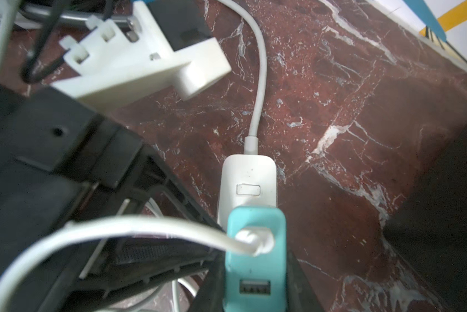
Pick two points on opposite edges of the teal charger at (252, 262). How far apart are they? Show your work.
Real span ≈ 2.5 cm
Edges: (225, 261), (286, 264)
Span in pixels = √((286 − 225)² + (264 − 261)²) = 61 px
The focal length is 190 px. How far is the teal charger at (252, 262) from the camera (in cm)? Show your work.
Depth = focal length × real span ÷ span in pixels = 190 × 2.5 ÷ 61 = 7.8 cm
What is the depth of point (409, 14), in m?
0.23
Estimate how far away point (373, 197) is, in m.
0.16
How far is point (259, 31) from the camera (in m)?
0.21
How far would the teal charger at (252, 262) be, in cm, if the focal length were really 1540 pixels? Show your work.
Depth = focal length × real span ÷ span in pixels = 1540 × 2.5 ÷ 61 = 63.1 cm
